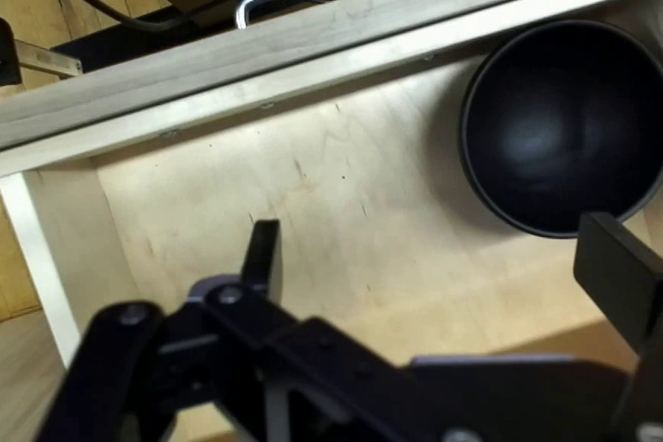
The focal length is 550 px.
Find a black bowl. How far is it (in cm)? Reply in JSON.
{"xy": [570, 125], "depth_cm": 34.6}
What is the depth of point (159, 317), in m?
0.106
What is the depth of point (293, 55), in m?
0.250
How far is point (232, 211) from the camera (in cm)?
36.5
